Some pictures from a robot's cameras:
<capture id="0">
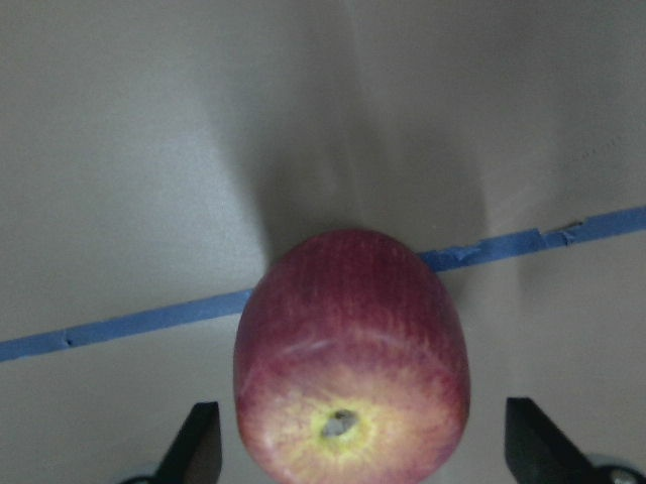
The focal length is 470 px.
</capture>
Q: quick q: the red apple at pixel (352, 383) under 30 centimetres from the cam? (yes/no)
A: Yes
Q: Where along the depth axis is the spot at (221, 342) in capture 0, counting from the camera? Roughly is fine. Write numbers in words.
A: Nineteen centimetres
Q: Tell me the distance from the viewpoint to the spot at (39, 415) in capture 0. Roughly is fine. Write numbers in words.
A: Twenty-two centimetres
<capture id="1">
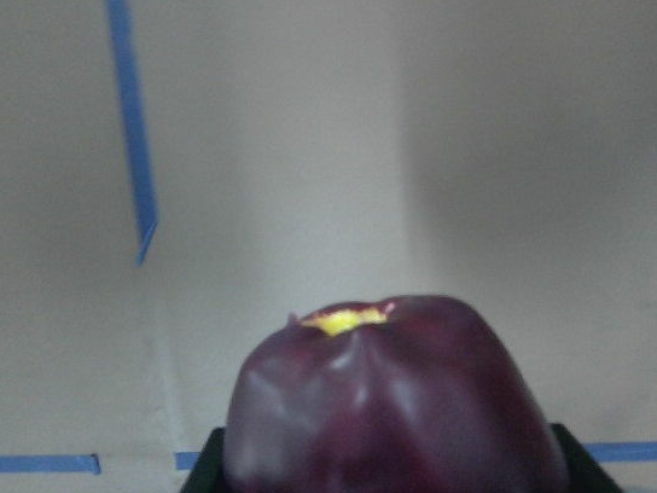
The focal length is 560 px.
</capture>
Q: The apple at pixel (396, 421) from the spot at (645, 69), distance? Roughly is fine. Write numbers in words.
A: Twenty-two centimetres
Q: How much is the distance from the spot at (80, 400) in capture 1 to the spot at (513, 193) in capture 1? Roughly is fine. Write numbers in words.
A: Twenty-seven centimetres
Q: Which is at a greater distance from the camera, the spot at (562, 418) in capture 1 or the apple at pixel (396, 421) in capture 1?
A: The spot at (562, 418) in capture 1
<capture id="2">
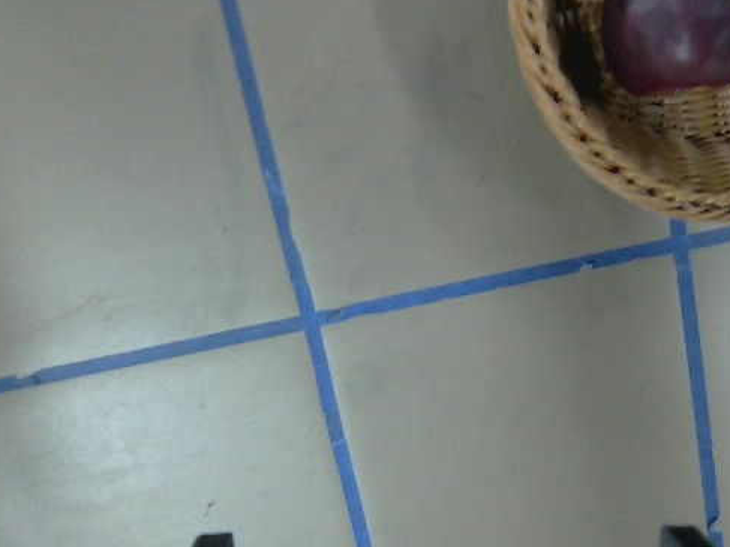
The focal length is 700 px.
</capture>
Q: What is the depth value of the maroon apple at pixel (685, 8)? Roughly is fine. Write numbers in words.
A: Thirty-five centimetres
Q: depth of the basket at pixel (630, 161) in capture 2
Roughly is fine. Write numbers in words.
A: Thirty-six centimetres
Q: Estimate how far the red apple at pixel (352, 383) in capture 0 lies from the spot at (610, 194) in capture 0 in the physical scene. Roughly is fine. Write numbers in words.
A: Eleven centimetres
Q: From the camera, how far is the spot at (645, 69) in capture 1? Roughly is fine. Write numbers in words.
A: Twenty-six centimetres
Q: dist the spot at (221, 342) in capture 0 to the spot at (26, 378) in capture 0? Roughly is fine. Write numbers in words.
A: Nine centimetres
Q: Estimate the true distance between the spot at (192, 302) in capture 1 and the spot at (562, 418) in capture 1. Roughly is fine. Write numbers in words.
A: Twenty-one centimetres
